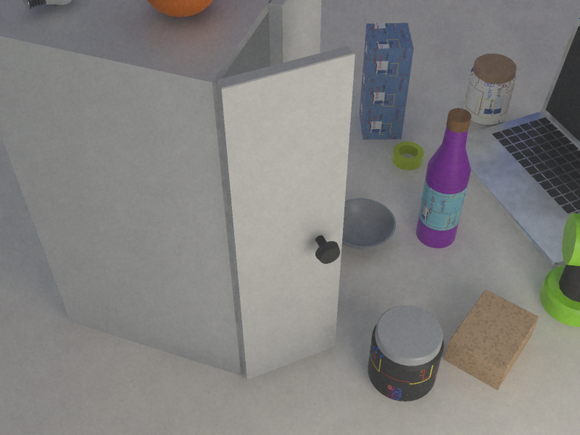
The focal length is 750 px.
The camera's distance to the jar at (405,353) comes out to 888mm.
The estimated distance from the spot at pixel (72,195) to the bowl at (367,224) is 490mm.
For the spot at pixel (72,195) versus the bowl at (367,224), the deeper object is the bowl at (367,224).
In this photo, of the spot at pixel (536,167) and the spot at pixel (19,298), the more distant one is the spot at pixel (536,167).
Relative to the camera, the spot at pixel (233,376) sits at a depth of 978mm.
